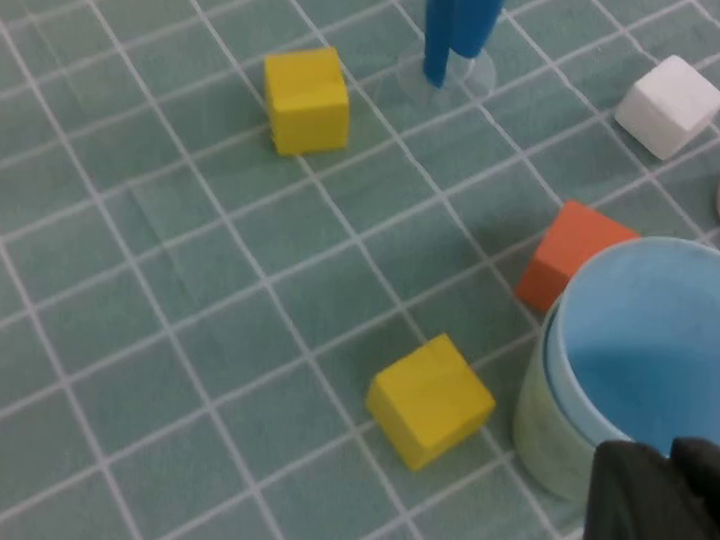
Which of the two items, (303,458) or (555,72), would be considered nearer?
(303,458)

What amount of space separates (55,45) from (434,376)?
0.303m

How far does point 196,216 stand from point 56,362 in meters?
0.101

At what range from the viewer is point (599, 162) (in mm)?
477

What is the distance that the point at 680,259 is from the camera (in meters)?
0.302

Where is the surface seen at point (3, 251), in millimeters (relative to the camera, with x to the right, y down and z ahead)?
(-175, -9, 427)

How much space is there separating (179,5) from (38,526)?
1.028 ft

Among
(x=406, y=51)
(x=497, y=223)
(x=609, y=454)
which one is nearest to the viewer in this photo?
(x=609, y=454)

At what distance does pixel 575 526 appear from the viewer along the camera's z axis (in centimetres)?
37.2

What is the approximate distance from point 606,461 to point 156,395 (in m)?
0.310

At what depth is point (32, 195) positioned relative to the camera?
446mm

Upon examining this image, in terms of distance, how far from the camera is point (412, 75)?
1.649 ft

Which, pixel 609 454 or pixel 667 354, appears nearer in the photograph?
pixel 609 454

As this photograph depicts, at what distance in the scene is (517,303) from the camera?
42.8 centimetres

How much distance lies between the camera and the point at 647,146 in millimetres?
478

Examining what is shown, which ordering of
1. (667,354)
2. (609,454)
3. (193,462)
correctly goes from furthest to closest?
(193,462) → (667,354) → (609,454)

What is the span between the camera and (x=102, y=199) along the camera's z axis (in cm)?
44.8

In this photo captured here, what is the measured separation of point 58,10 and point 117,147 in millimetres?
111

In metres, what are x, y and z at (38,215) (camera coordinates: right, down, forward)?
(-0.163, -0.028, 0.440)

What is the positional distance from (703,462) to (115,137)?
1.353ft

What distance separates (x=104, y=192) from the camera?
1.476ft

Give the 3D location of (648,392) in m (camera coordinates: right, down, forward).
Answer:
(0.112, 0.048, 0.345)

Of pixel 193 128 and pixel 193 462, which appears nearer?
pixel 193 462
